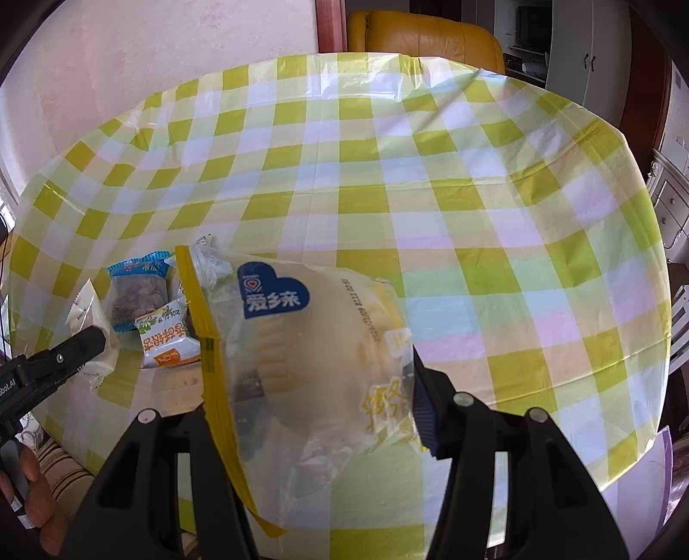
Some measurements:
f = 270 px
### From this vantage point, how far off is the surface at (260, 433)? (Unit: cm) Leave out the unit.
6.3

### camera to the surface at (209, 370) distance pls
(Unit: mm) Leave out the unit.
62

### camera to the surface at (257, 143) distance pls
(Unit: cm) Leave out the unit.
37.6

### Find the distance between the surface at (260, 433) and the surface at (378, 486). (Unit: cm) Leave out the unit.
10.9

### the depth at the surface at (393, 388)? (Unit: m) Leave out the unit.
0.083

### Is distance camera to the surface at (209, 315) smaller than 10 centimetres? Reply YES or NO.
YES

